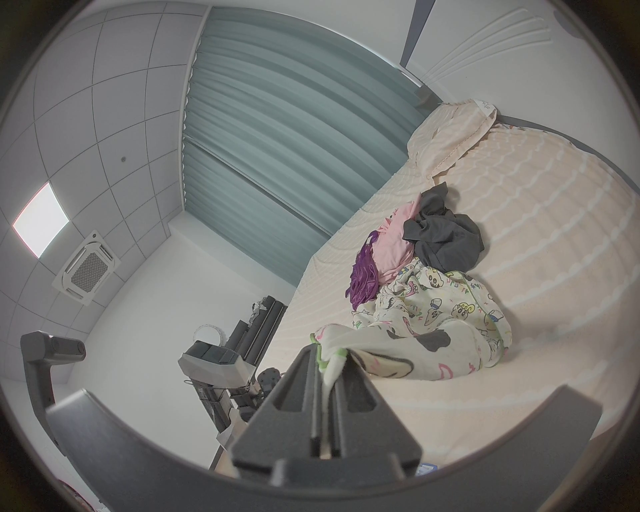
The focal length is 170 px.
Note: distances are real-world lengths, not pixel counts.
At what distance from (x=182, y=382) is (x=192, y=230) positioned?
8.723ft

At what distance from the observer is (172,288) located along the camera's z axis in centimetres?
250.8

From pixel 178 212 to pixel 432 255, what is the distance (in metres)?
3.99

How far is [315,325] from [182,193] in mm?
3361

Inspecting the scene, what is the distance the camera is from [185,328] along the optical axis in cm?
234.7

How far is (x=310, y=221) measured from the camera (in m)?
2.12

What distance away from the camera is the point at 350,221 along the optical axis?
4.904 feet

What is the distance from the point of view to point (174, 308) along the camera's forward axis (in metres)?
2.38

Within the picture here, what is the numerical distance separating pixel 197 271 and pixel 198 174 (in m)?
1.77

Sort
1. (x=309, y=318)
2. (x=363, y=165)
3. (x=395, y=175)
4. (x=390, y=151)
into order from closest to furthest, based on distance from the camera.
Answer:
(x=309, y=318) < (x=395, y=175) < (x=390, y=151) < (x=363, y=165)

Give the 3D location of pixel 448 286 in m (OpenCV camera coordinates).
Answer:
(0.238, 0.055, 0.269)

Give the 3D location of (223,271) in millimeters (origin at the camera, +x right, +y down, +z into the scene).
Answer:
(-1825, 288, 3022)

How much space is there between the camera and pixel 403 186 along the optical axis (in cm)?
85.7

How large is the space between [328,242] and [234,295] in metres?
2.29

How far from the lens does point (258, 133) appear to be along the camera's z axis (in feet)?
4.91

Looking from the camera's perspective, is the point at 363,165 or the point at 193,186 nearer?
the point at 363,165

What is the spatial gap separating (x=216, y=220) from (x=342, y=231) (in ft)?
7.89

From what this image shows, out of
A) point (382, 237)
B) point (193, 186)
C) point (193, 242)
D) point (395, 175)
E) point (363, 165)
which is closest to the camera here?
point (382, 237)

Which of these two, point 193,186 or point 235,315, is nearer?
point 193,186

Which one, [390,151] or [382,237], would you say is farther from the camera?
[390,151]

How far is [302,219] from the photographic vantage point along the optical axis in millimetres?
2125

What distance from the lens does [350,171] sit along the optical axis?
152.1 centimetres

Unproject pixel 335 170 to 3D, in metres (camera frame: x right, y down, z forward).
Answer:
(0.155, -0.833, 1.564)
